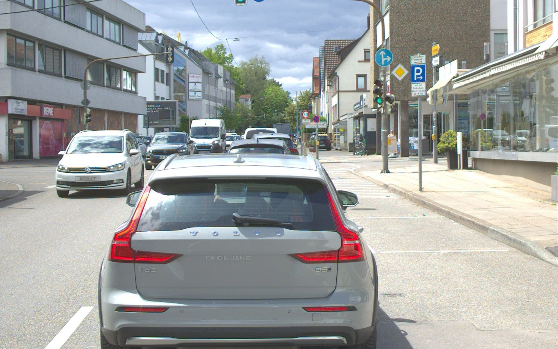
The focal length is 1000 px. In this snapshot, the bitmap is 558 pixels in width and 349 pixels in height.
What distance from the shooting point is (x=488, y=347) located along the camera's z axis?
25.2ft

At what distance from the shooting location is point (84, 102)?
65.9 metres

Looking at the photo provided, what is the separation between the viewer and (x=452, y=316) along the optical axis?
29.4 ft

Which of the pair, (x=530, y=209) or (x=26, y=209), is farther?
(x=26, y=209)

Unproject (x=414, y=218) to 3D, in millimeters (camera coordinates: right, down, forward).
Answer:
(2568, 882, 18622)

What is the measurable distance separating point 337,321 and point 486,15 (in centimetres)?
4606

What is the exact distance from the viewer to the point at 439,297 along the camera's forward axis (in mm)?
10034

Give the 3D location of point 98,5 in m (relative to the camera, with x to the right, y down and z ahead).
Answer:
(-12.73, -11.71, 71.16)

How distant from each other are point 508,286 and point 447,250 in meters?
3.18

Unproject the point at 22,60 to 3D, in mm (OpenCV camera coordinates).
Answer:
(-15249, -6606, 59693)

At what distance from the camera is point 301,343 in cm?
580

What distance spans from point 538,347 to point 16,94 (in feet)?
163

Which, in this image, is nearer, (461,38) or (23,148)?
(461,38)

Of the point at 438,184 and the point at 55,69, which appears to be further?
the point at 55,69

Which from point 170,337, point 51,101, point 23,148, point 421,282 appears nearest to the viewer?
point 170,337

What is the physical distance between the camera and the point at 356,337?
589 centimetres

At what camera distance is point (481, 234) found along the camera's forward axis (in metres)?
15.8

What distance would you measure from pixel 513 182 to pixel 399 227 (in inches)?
384

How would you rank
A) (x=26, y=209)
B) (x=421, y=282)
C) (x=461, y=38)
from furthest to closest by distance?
(x=461, y=38)
(x=26, y=209)
(x=421, y=282)

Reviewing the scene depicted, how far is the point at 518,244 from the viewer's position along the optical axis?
554 inches

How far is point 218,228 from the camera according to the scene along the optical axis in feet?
20.3

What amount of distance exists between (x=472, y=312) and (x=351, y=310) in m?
3.64

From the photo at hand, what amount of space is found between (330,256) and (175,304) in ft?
3.13
